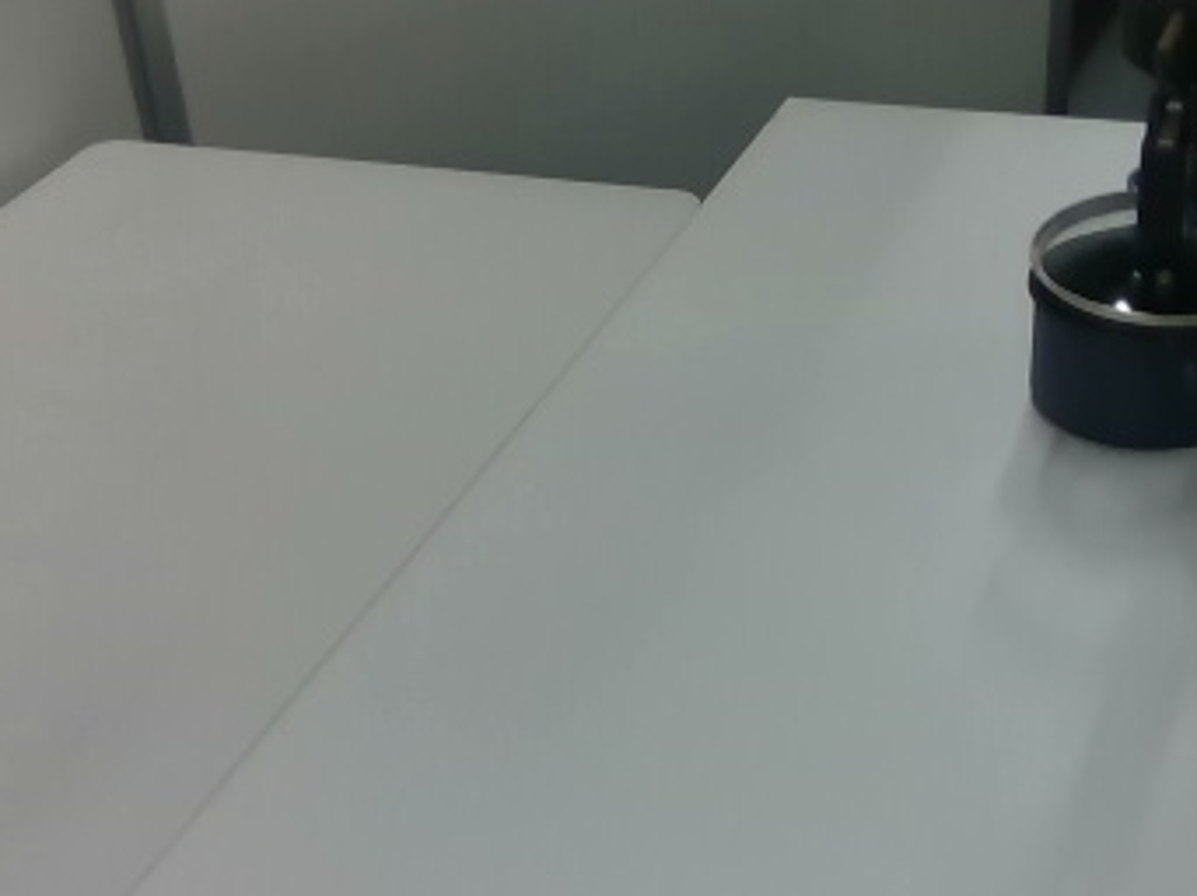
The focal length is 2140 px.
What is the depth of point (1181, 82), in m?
1.221
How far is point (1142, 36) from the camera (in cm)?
121.6
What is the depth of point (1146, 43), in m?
1.217
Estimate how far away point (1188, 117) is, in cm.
123.1
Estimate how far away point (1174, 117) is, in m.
1.234
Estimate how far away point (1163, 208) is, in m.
1.263
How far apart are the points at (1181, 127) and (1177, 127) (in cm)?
0.7
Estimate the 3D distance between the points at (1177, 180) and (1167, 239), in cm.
6.3
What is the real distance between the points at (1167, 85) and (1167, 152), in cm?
3.9
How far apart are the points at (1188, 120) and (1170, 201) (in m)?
0.050
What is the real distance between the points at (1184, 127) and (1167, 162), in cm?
2.7
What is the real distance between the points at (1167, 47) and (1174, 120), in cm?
4.3
